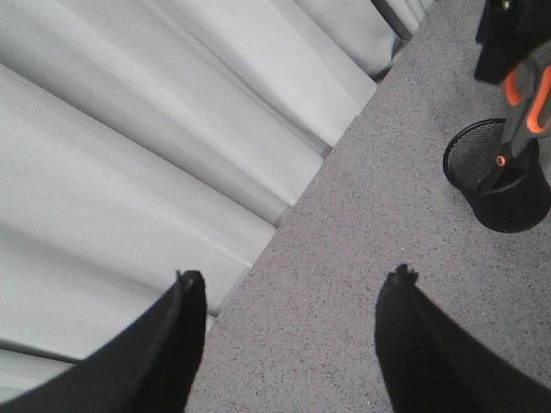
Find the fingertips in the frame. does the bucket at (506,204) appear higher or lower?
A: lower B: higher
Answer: B
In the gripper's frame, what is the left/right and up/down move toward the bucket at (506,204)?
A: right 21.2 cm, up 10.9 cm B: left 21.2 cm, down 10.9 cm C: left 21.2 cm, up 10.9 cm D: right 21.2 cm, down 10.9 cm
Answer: D
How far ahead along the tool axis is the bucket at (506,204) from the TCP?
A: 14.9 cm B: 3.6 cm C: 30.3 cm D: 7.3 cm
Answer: C
